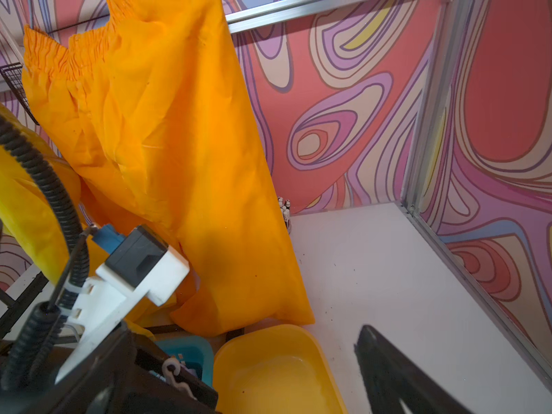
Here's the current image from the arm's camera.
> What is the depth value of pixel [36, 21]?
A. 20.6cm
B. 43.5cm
B.
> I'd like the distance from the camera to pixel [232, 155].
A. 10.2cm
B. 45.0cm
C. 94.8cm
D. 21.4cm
D.
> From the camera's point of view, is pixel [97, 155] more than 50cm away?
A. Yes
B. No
B.
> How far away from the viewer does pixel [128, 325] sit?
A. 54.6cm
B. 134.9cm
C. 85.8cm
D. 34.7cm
D.
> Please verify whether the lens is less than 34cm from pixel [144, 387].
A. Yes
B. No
A.
